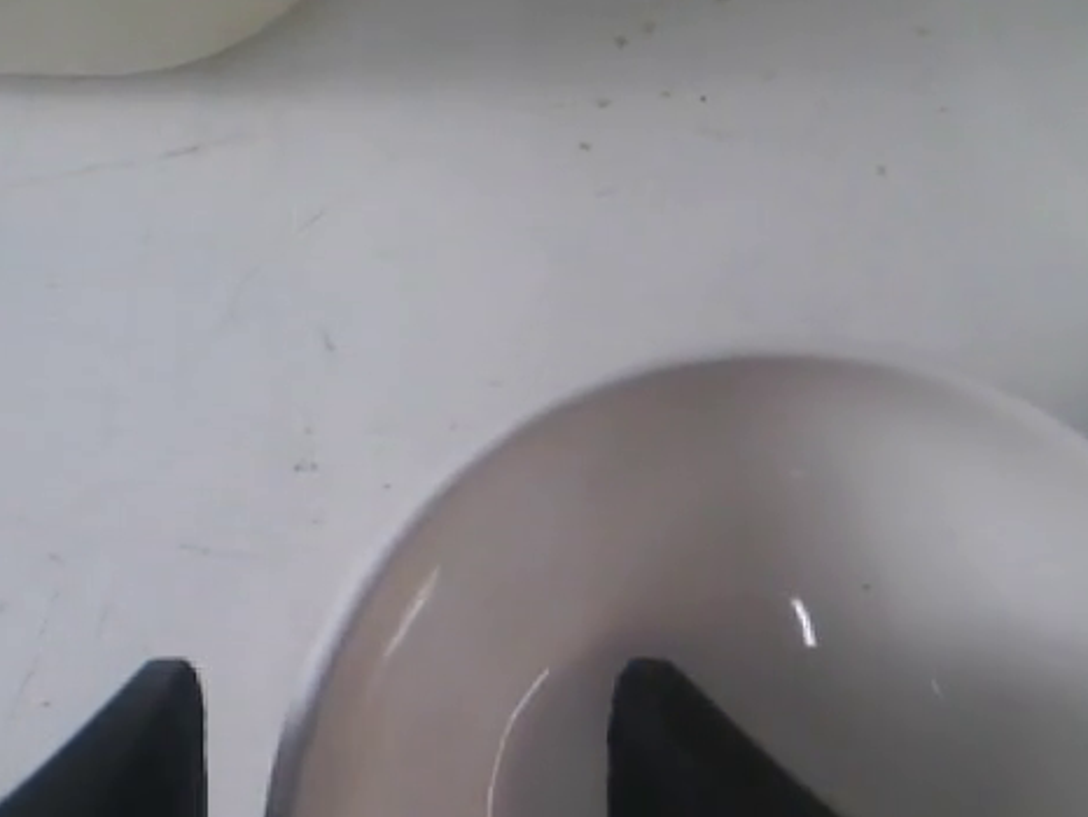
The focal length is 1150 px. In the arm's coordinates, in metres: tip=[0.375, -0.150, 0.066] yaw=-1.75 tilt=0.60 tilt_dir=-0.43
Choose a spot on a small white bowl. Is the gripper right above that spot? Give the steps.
Small white bowl: pixel (883, 559)
Where the gripper would land: (357, 730)
Error right in the picture ≈ 0.065 m
Error up in the picture ≈ 0.023 m
Picture right, in the arm's axes = (cos(yaw), sin(yaw)) = (cos(-1.75), sin(-1.75)) = (-0.178, -0.984)
Picture up, in the arm's axes = (-sin(yaw), cos(yaw)) = (0.984, -0.178)
Move = error right × picture right + error up × picture up = 0.065 × (-0.178, -0.984) + 0.023 × (0.984, -0.178) = (0.011, -0.068) m
New position = tip + move = (0.375, -0.150) + (0.011, -0.068) = (0.386, -0.218) m
Distance to move = √(0.011² + (-0.068)²) = 0.069 m
Lined up (within 0.02 m)? 0.069 ≥ 0.02, so no
